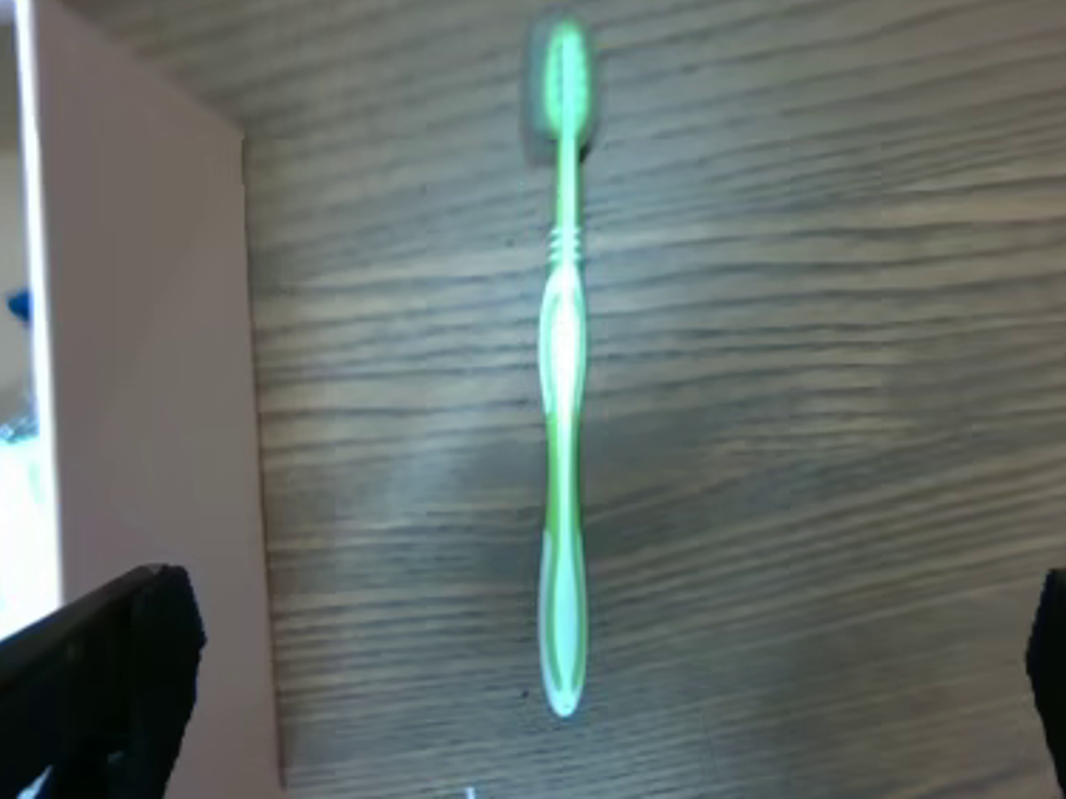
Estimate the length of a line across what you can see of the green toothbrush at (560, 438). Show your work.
Actual size: about 18.7 cm
Opposite edges: (560, 21), (560, 715)
Size in pixels = 715 - 21 = 694 px
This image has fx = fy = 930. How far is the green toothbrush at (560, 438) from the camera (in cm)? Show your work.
Depth = focal length * actual size / size in pixels = 930 * 18.7 / 694 = 25.1 cm
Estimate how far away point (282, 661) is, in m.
0.251
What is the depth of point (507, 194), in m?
0.265
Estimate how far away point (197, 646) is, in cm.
9.8
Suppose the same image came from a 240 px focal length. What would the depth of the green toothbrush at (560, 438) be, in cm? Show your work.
Depth = focal length * actual size / size in pixels = 240 * 18.7 / 694 = 6.5 cm
